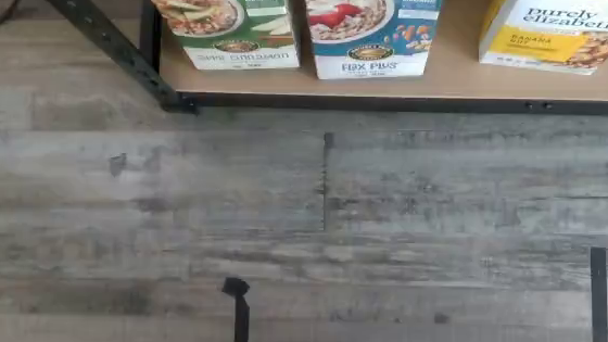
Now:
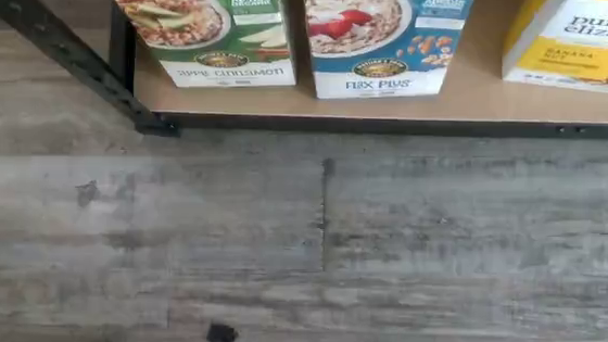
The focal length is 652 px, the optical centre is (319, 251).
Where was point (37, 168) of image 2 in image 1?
[74, 142]
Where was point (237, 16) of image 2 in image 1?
[249, 9]
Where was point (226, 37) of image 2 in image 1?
[240, 27]
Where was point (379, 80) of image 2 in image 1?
[370, 63]
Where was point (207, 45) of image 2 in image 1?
[224, 33]
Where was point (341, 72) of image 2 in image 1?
[338, 55]
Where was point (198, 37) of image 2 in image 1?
[216, 27]
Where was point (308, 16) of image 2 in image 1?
[308, 9]
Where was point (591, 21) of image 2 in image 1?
[543, 11]
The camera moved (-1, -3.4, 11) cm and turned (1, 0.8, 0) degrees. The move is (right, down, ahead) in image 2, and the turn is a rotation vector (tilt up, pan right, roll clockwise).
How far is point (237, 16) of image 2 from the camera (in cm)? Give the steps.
In image 1: (249, 9)
Lens distortion: small
With the camera's turn undone = (249, 9) rotated by (-1, -0.8, 0) degrees = (240, 21)
Shift in y = 21 − 16 = 5 px, too small to triangulate
Depth ≈ 52.0 cm
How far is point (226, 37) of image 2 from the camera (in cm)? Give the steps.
In image 1: (240, 27)
Lens distortion: small
With the camera's turn undone = (240, 27) rotated by (-1, -0.8, 0) degrees = (231, 39)
Shift in x = 231 − 226 = 5 px, too small to triangulate
Depth ≈ 55.9 cm
